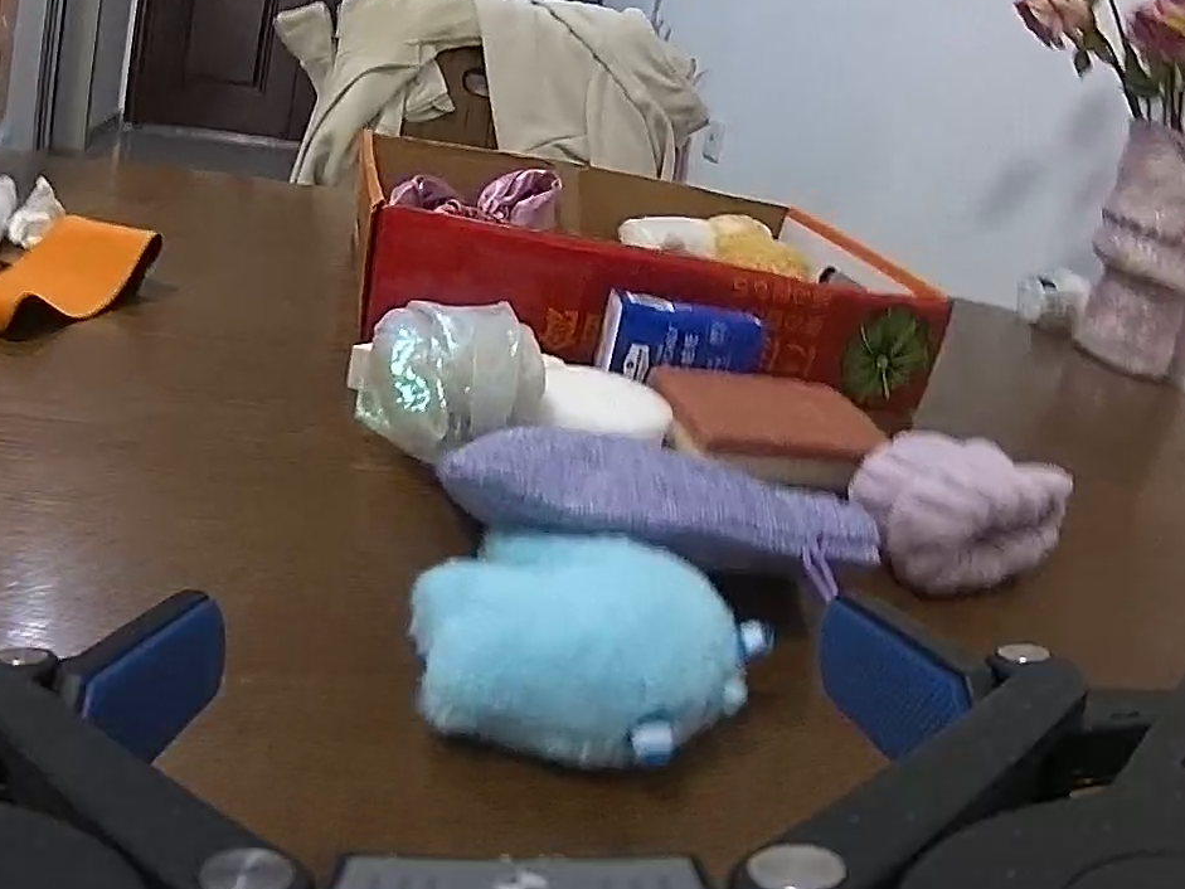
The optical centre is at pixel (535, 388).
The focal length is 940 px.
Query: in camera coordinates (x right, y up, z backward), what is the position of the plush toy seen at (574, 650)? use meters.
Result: [0.012, -0.067, -0.218]
